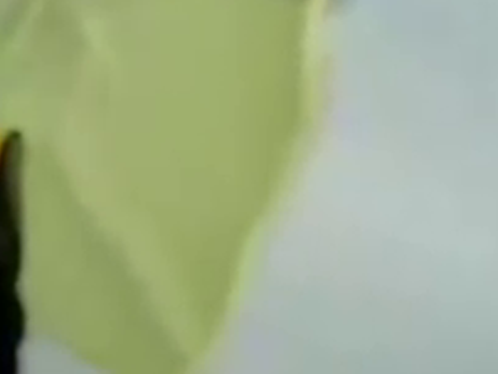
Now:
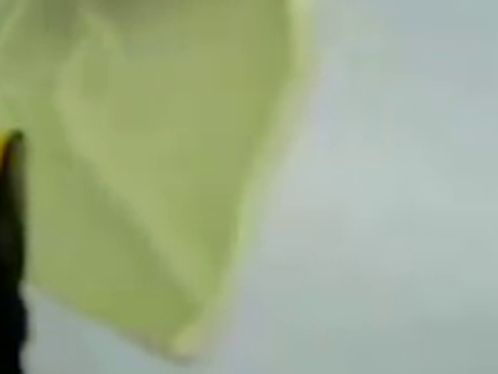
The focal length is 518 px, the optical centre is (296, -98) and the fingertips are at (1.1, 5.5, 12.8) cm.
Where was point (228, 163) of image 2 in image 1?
[230, 212]
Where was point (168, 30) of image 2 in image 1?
[176, 62]
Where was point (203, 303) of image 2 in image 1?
[195, 355]
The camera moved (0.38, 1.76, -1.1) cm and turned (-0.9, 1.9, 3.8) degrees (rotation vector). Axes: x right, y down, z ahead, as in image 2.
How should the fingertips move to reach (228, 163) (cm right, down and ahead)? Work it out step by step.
Same point in image 1: (230, 212)
Lens distortion: too large to triangulate
Depth by eye ≈ 20.6 cm
Right of the camera ≈ -3.0 cm
Down from the camera ≈ 11.5 cm
Offset = (right, down, depth) - fingertips = (-3.0, 11.5, 20.6) - (1.1, 5.5, 12.8) = (-4.1, 6.0, 7.8) cm
Is that point where the fingertips would close? no
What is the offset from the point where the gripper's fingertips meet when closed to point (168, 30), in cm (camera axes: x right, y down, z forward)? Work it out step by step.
Same point in image 1: (176, 62)
Lens distortion: too large to triangulate
Depth by eye ≈ 29.6 cm
Right of the camera ≈ -7.6 cm
Down from the camera ≈ 7.7 cm
Offset = (right, down, depth) - fingertips = (-7.6, 7.7, 29.6) - (1.1, 5.5, 12.8) = (-8.7, 2.2, 16.8) cm
Is that point where the fingertips would close? no
